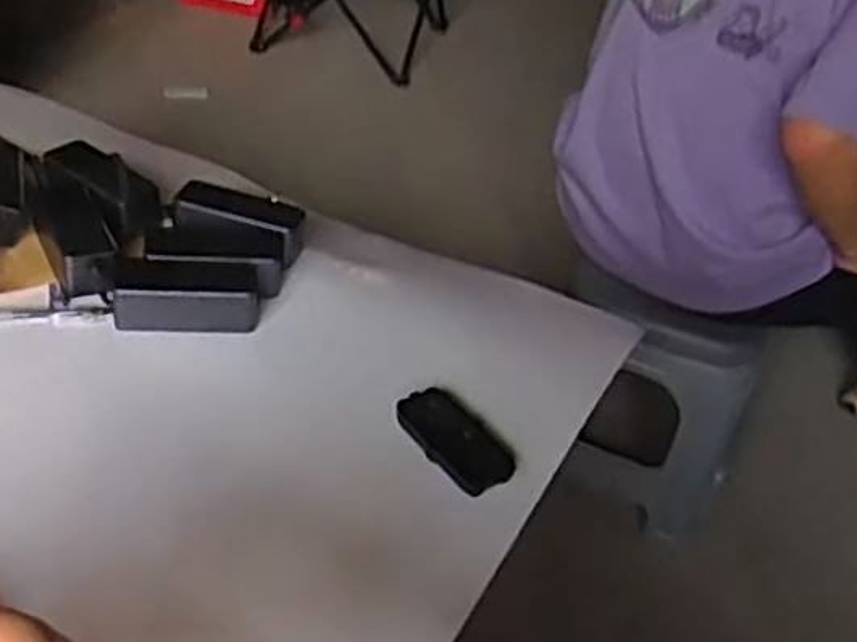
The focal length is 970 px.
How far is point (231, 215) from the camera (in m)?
0.969
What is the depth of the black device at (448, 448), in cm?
80.1
